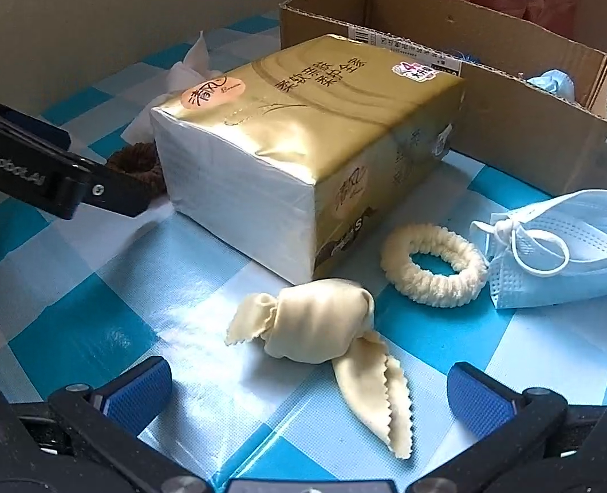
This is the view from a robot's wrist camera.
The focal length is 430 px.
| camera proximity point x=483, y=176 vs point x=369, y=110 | point x=369, y=110 |
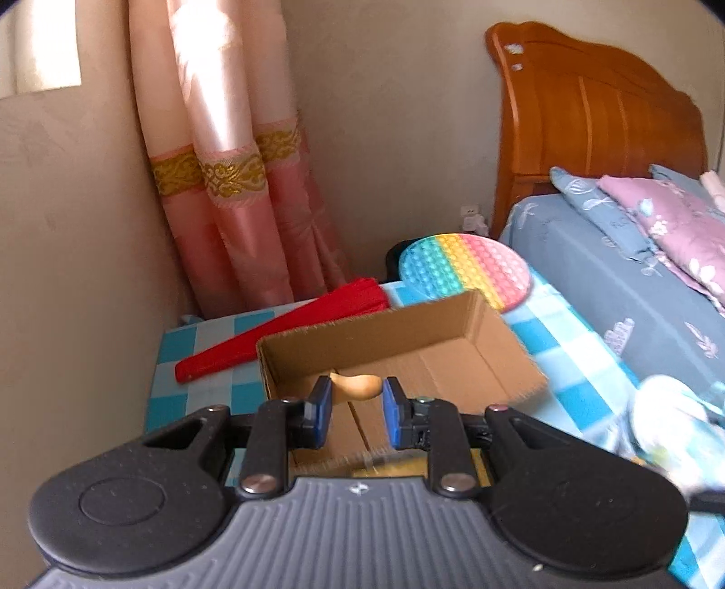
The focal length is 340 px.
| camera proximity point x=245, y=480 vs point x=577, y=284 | point x=245, y=480 |
